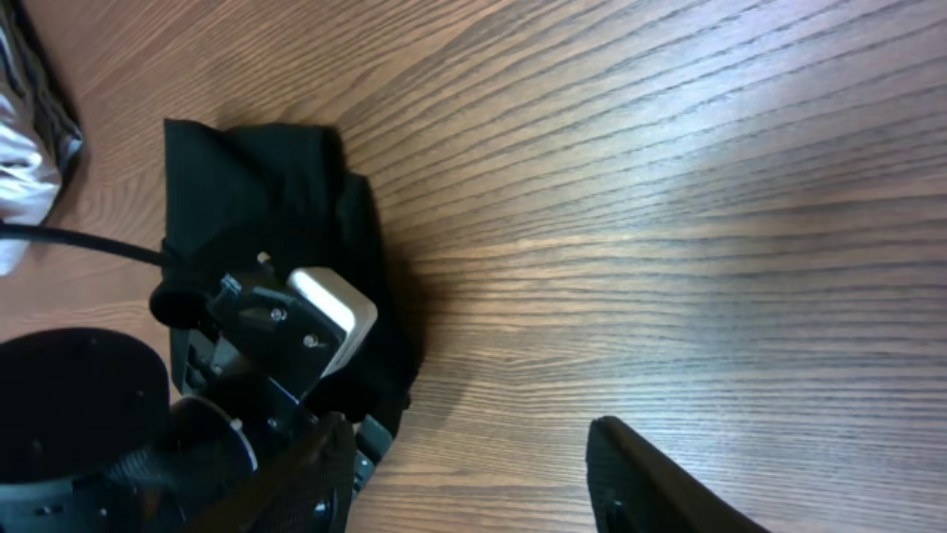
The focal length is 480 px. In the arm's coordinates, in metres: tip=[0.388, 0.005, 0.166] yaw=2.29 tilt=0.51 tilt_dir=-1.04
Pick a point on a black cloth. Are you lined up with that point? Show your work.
Black cloth: pixel (268, 197)
Where the gripper would land: (639, 233)
Error right in the image ~ -0.237 m
Error up in the image ~ -0.002 m
Image right, in the arm's axes = (cos(yaw), sin(yaw)) = (cos(2.29), sin(2.29)) = (-0.659, 0.752)
Image up, in the arm's axes = (-sin(yaw), cos(yaw)) = (-0.752, -0.659)
Move = error right * image right + error up * image up = -0.237 * (-0.659, 0.752) + (-0.002) * (-0.752, -0.659) = (0.158, -0.177) m
New position = tip + move = (0.388, 0.005) + (0.158, -0.177) = (0.546, -0.172) m
Distance to move = sqrt(0.158**2 + (-0.177)**2) = 0.237 m
Lined up (within 0.02 m)? 0.237 >= 0.02, so no
